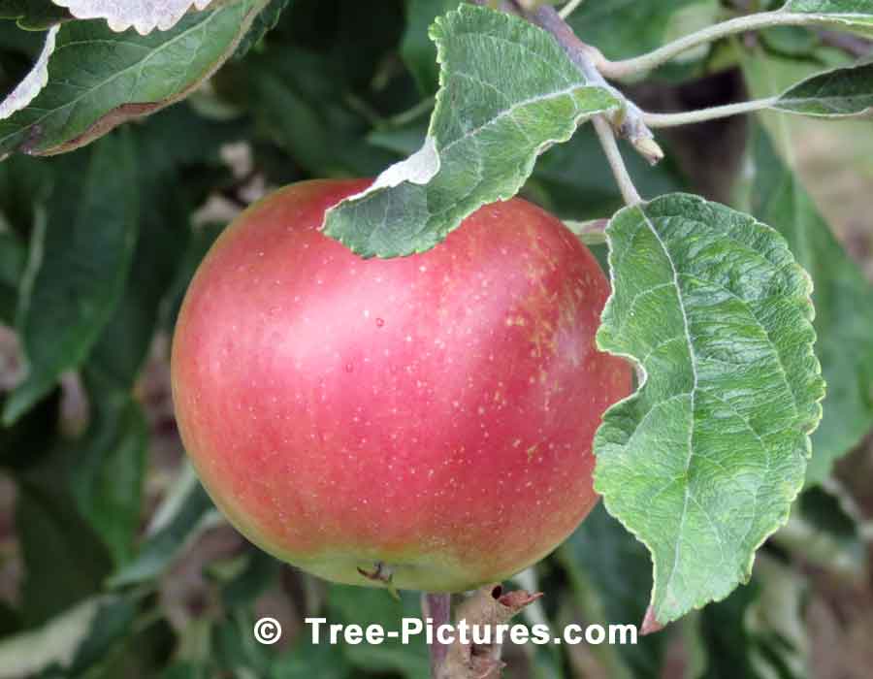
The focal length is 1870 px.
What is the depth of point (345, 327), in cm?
31.1
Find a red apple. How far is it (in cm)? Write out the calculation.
Pixel: (394, 391)
Edges: (173, 360), (599, 418)
Size in the image = √((599 − 173)² + (418 − 360)²) = 430 px
Real size ≈ 7.3 cm
Distance = focal length × real size / size in the image = 1870 × 7.3 / 430 = 31.7 cm
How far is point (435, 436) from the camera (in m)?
0.31
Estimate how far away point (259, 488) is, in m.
0.32
